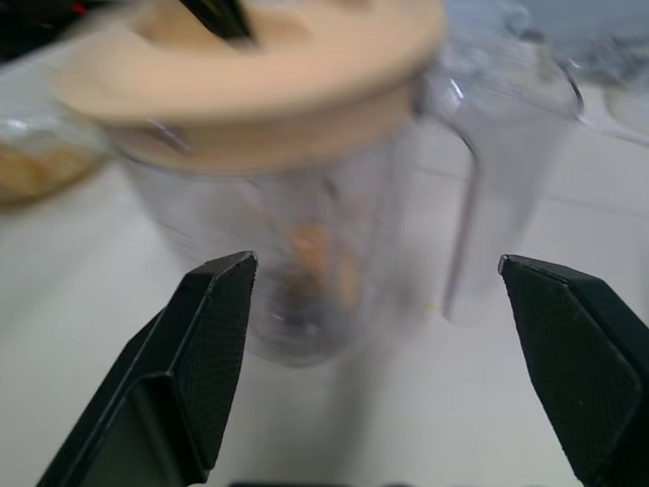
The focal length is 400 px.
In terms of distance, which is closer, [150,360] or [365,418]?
[150,360]

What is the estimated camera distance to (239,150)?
0.106m

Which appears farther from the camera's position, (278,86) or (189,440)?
(278,86)

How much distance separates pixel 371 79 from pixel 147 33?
77 millimetres

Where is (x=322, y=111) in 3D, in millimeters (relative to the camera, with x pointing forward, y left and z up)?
(101, -1, 33)

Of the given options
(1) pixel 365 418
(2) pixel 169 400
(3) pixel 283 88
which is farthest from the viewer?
(1) pixel 365 418

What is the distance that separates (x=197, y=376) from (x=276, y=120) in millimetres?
63

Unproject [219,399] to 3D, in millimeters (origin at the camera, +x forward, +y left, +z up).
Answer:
(73, 18, -28)

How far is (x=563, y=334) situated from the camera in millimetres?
73

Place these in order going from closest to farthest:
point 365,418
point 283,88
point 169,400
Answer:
point 169,400
point 283,88
point 365,418

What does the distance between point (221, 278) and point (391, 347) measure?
0.182 meters

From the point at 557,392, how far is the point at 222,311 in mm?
65

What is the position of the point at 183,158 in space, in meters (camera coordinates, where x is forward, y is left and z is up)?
(0.111, 0.038, 0.023)

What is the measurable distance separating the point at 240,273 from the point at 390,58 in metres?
0.067

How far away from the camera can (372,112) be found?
0.109 meters

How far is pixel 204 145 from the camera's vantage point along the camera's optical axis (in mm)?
105

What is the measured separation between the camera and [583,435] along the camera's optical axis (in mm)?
67

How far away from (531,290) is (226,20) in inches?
4.76

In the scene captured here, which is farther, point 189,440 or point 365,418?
point 365,418

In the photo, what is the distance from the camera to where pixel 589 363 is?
0.066m

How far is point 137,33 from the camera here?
0.413 ft

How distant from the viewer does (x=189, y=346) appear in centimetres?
6.1

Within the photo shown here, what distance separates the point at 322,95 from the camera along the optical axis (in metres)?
0.097
